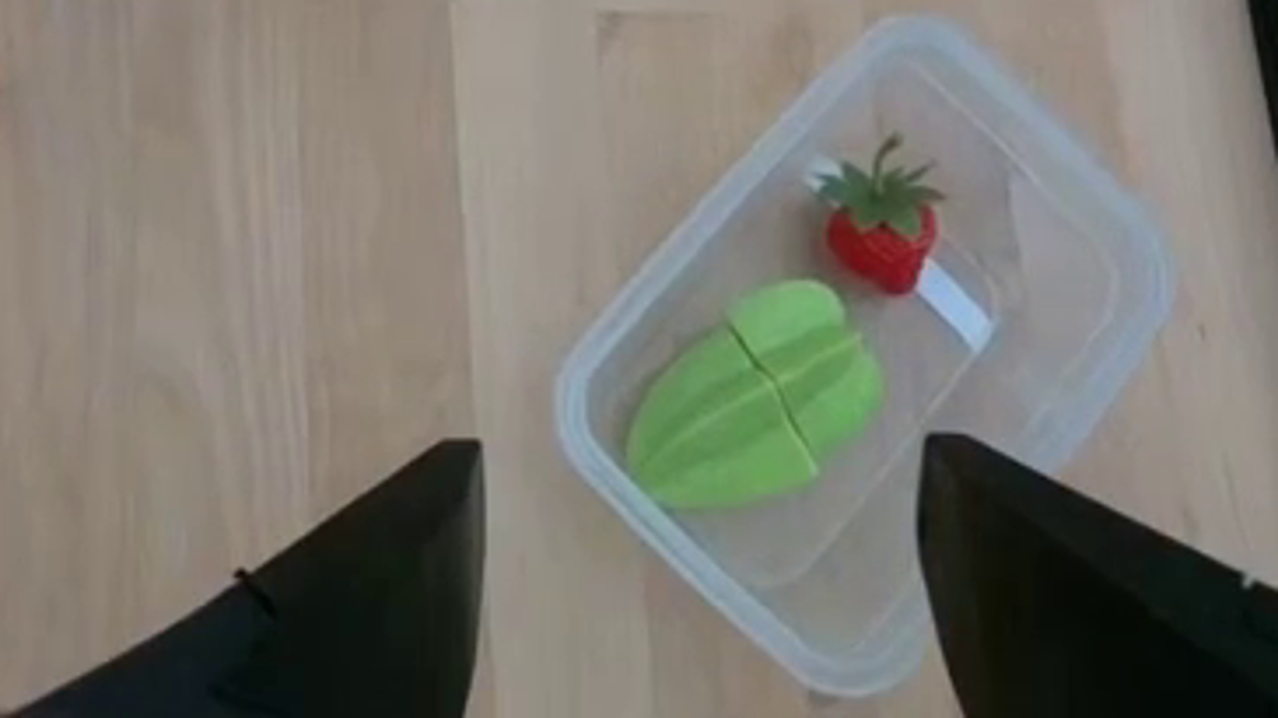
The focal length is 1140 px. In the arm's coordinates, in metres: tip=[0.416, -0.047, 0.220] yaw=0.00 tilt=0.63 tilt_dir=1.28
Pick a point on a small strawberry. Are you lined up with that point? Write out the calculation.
Small strawberry: at (873, 225)
Spot straight below the gripper: (466, 536)
Offset right in the picture: about 0.117 m
Offset up in the picture: about 0.092 m
Picture right, in the arm's axes = (cos(yaw), sin(yaw)) = (cos(0.00), sin(0.00)) = (1.000, 0.000)
Picture up, in the arm's axes = (-sin(yaw), cos(yaw)) = (0.000, 1.000)
Move = offset right * picture right + offset up * picture up = 0.117 * (1.000, 0.000) + 0.092 * (0.000, 1.000) = (0.117, 0.092) m
New position = tip + move = (0.416, -0.047) + (0.117, 0.092) = (0.533, 0.045) m
Length of the move = sqrt(0.117^2 + 0.092^2) = 0.149 m
Lined up (within 0.02 m)? 0.149 >= 0.02, so no
